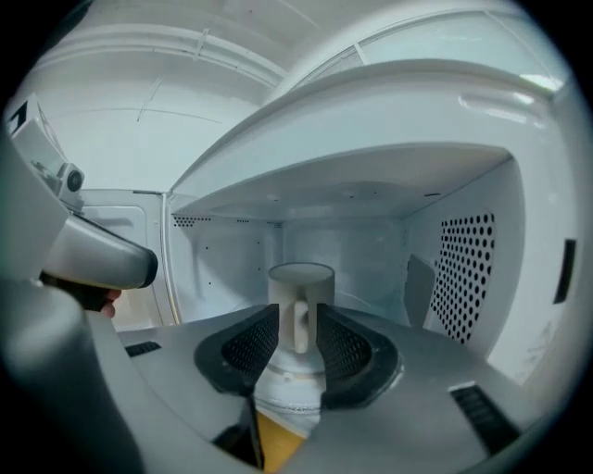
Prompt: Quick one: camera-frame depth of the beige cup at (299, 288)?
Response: ~0.131 metres

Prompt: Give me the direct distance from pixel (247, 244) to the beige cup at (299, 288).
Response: ~0.202 metres

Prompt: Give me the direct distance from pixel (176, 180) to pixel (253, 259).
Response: ~0.220 metres

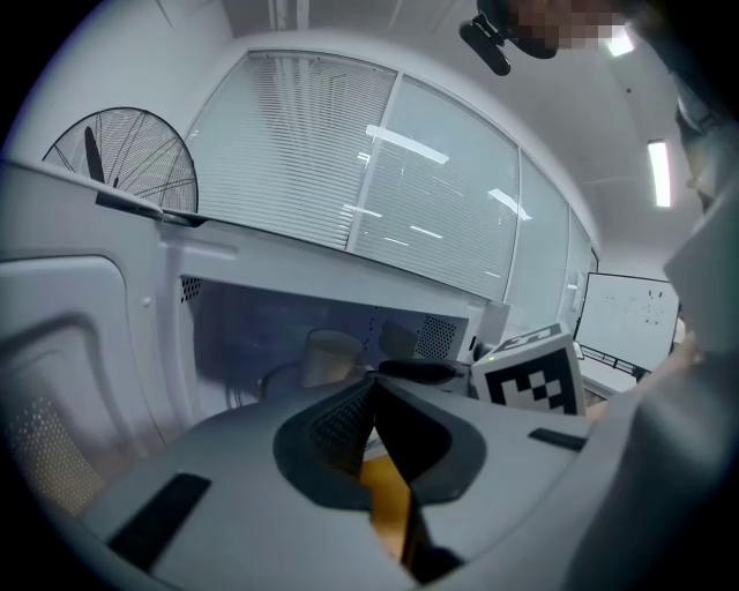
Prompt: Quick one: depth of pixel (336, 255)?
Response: ~0.109 metres

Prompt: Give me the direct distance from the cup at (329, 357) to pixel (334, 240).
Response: ~0.619 metres

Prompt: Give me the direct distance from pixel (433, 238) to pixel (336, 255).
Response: ~0.845 metres

